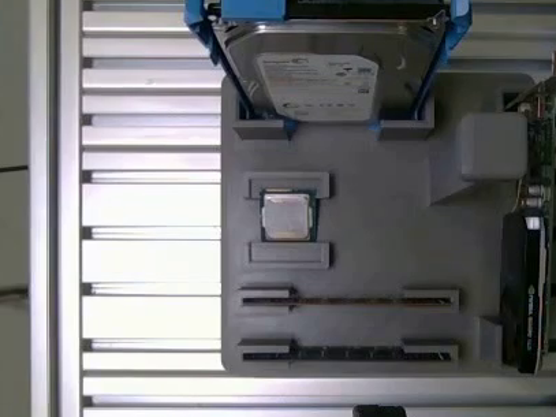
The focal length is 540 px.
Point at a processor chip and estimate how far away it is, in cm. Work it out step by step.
Position in the image: (284, 209)
Opposite edges: (261, 216), (313, 216)
Span in pixels = 313 - 261 = 52 px
Physical span: about 3.5 cm
Depth = focal length * physical span / span in pixels = 540 * 3.5 / 52 = 36.3 cm
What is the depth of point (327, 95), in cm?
30.4
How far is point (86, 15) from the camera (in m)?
0.37
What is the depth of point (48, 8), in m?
0.37
